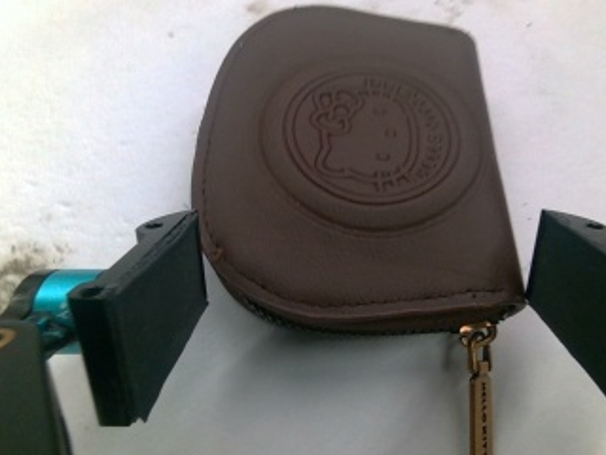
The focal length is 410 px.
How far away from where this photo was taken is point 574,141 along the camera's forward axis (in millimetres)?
149

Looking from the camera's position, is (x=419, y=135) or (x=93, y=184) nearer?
(x=419, y=135)

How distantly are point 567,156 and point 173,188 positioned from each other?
14.1 cm

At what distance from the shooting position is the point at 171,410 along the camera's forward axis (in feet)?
0.351

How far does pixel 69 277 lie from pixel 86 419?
1.50 inches

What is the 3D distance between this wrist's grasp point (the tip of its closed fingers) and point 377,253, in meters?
0.014

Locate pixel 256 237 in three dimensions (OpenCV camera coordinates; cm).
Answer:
(-1.1, 0.2, 9.9)

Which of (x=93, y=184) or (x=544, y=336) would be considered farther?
(x=93, y=184)

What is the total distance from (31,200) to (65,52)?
0.232 ft

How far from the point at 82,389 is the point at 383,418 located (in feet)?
0.237

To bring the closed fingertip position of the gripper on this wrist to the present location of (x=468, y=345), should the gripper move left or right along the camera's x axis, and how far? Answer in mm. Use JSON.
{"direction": "right", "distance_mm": 28}

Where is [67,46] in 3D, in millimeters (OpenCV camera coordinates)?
(-94, -73, 171)

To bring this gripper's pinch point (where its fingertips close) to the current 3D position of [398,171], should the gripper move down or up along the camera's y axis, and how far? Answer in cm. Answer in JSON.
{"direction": "up", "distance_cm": 2.2}

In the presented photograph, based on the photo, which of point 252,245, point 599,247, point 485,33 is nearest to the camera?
point 599,247

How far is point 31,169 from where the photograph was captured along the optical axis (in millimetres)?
141

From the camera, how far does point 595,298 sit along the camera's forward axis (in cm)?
7.3

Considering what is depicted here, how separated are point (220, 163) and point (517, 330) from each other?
9.8 cm

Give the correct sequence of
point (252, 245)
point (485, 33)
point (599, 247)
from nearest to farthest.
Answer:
1. point (599, 247)
2. point (252, 245)
3. point (485, 33)

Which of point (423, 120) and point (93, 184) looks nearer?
point (423, 120)

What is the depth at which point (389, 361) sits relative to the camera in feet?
0.369

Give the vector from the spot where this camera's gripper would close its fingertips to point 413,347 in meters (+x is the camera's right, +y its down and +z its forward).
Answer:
(0.014, 0.026, 0.002)

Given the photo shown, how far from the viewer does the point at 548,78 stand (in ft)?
0.543

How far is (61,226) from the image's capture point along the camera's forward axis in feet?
0.426

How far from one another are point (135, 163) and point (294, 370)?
86 millimetres

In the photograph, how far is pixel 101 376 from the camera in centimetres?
6.8

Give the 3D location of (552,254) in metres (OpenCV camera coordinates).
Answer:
(0.054, 0.006, 0.085)

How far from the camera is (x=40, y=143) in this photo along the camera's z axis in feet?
0.480
